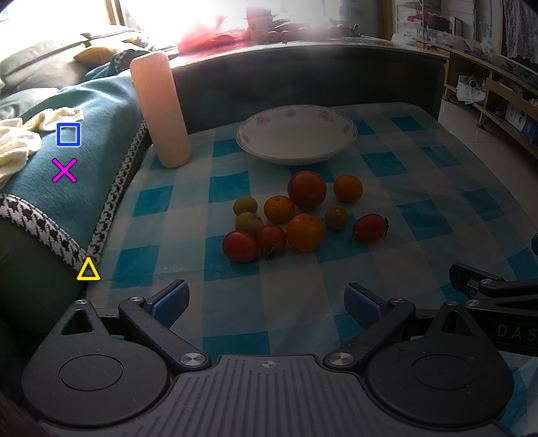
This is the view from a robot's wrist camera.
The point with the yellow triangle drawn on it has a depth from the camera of 0.215 m.
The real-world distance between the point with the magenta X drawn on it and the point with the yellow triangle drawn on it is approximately 0.109 m.
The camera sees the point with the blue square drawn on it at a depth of 0.214 m.
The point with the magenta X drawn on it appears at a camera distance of 0.199 m.
